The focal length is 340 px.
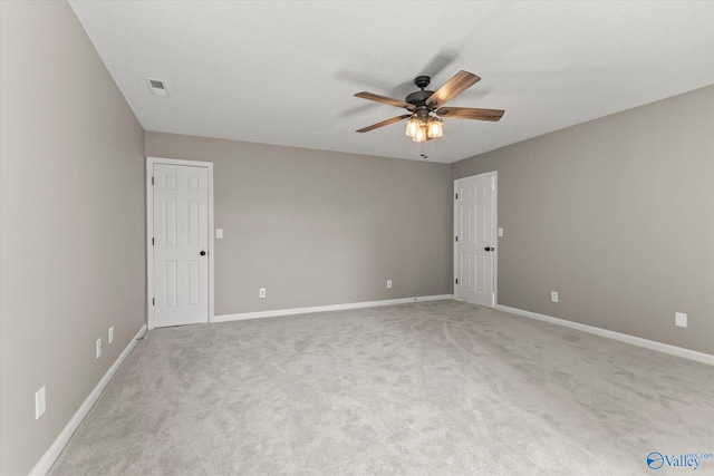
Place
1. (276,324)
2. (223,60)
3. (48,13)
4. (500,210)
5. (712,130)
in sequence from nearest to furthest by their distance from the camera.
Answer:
(48,13), (223,60), (712,130), (276,324), (500,210)

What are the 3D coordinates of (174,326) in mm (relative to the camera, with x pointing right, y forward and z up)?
(-2360, 4449, -1140)

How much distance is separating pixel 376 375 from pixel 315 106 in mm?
2670

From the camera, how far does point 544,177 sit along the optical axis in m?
4.61

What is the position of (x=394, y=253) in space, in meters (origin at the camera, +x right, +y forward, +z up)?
(0.64, 5.88, -0.27)

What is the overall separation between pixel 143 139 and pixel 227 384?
329 centimetres

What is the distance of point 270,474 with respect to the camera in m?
1.67

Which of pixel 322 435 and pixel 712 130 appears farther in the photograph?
pixel 712 130

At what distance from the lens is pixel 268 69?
9.11ft

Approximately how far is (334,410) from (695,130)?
406 centimetres

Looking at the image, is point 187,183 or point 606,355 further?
point 187,183

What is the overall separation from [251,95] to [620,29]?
9.56 feet

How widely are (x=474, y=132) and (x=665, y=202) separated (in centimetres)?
211

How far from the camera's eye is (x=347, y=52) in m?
2.53

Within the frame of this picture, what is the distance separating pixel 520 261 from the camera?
4.97 metres

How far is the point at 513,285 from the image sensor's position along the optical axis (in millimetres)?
5070

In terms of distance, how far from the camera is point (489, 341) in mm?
3725

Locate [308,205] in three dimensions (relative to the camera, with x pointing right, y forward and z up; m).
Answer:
(-0.74, 5.25, 0.49)

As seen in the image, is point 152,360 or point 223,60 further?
point 152,360

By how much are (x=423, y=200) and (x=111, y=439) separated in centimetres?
526

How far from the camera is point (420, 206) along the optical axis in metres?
6.13

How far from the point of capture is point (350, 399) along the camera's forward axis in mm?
2445

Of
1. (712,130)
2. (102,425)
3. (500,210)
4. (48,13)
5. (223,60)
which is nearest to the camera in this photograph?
(48,13)
